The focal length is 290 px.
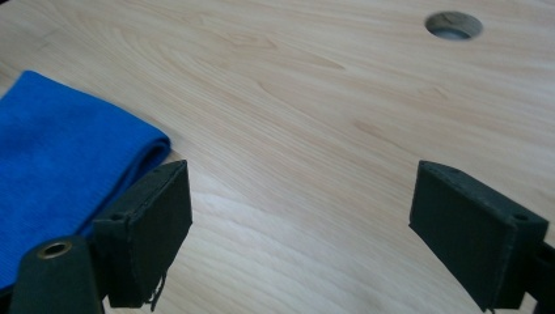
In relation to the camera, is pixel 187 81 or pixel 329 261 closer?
pixel 329 261

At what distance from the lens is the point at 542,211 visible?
0.161 metres

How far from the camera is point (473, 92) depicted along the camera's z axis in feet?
0.715

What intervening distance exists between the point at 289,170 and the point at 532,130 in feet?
0.550

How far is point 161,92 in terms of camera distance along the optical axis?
0.256 metres

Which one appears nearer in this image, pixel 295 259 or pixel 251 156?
pixel 295 259

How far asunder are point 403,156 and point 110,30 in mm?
344

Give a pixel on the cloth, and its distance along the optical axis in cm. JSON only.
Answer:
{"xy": [59, 177], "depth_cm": 18.9}

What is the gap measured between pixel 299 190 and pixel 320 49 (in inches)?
5.94

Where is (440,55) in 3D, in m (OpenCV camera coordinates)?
(0.142, -0.088, 0.245)

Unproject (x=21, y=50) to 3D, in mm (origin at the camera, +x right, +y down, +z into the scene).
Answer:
(-293, -122, 324)

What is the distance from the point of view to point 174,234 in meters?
0.082

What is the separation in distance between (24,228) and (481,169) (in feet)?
0.955

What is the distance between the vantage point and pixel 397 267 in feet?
0.500

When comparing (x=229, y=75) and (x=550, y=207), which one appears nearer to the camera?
(x=550, y=207)

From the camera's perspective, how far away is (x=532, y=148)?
185mm

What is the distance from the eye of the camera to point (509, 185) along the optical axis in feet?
0.566

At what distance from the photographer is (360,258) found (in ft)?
0.516
